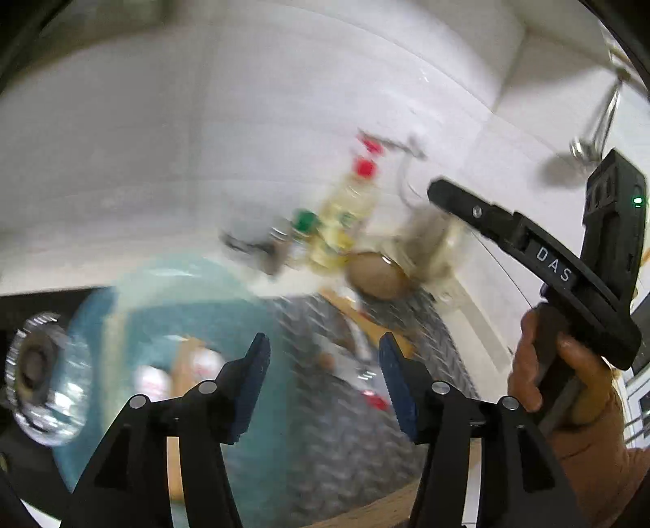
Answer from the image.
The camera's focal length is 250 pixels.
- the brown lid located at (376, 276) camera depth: 53 cm
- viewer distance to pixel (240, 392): 8 cm
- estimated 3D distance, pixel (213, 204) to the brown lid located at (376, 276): 35 cm
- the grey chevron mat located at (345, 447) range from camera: 28 cm
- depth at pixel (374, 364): 39 cm
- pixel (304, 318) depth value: 41 cm
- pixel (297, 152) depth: 37 cm
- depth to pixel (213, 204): 39 cm
